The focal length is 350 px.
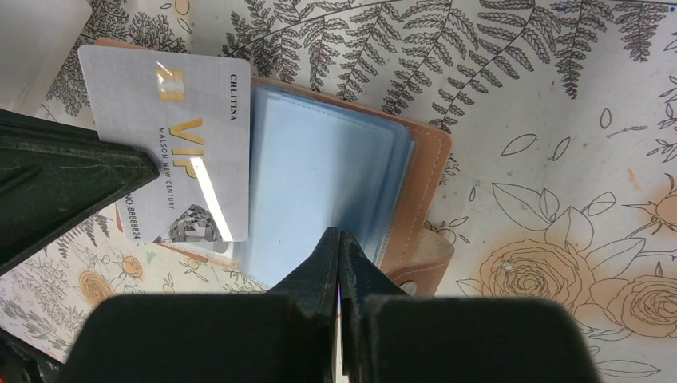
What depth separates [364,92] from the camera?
0.14 m

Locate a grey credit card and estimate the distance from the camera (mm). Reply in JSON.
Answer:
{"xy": [176, 152], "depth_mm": 138}

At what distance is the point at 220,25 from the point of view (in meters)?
0.15

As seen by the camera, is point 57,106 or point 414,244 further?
point 57,106

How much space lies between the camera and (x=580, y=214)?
0.12 m

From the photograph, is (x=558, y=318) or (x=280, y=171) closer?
(x=558, y=318)

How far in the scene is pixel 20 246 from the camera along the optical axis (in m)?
0.13

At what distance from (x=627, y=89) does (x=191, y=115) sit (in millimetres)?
149

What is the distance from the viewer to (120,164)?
0.13m

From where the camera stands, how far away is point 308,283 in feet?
0.28

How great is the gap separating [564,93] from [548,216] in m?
0.04

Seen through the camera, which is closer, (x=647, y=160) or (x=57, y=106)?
(x=647, y=160)

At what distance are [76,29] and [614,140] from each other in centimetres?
21.0

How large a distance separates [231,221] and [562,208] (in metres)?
0.14

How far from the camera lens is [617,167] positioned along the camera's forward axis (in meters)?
0.11

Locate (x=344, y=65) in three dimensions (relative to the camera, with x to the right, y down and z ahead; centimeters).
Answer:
(0.1, -5.1, 13.5)

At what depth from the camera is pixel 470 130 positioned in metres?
0.13

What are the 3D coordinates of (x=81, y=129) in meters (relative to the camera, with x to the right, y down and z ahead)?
(-0.098, -0.025, 0.128)
